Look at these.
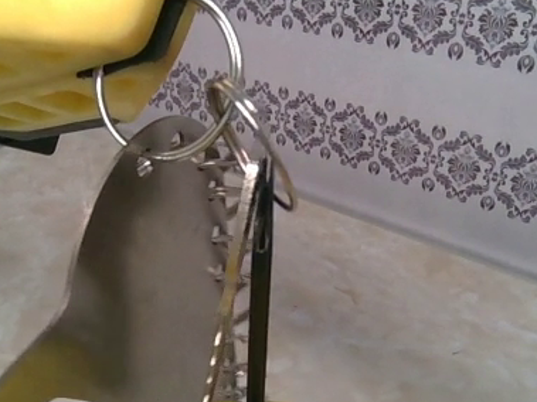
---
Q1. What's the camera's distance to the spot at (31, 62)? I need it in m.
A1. Around 0.075 metres.

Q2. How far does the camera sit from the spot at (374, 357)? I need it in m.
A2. Around 0.415 metres.

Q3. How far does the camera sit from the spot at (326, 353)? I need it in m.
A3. Around 0.416 metres.

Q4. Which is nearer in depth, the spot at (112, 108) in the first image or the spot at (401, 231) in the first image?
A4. The spot at (112, 108) in the first image.

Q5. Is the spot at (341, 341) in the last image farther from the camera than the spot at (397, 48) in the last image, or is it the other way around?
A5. The spot at (397, 48) in the last image.

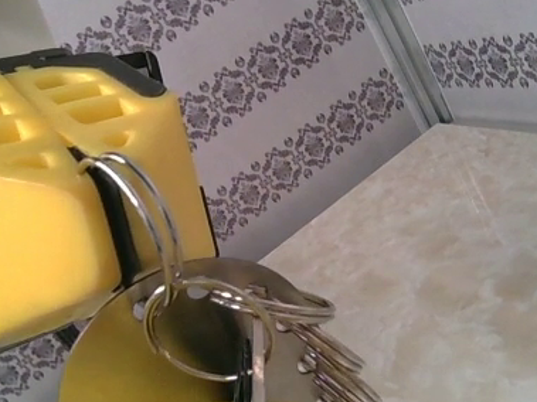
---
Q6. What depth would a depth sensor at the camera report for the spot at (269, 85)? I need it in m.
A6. Around 0.787 metres.

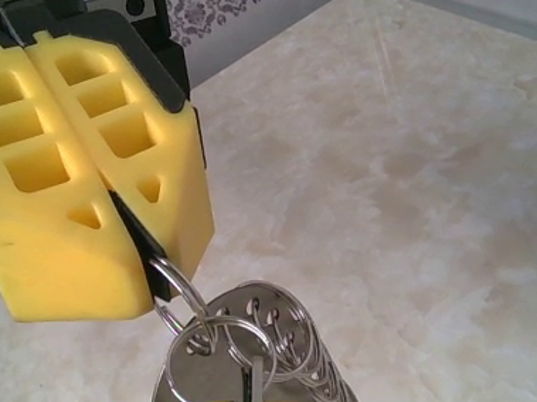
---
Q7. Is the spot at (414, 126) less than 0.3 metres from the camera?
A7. No.

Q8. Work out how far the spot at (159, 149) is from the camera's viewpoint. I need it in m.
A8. Around 0.114 metres.

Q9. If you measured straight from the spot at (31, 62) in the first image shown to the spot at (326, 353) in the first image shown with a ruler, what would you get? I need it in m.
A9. Around 0.374 metres.

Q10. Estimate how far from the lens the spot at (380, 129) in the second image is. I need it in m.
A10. Around 0.859 metres.

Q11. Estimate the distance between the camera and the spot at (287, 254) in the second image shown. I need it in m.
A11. Around 0.742 metres.

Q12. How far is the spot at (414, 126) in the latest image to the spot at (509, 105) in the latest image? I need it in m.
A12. Around 0.086 metres.

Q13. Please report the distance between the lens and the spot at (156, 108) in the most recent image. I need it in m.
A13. Around 0.121 metres.

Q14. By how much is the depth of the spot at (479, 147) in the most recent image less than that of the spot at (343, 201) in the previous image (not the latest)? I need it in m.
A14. 0.285 metres.

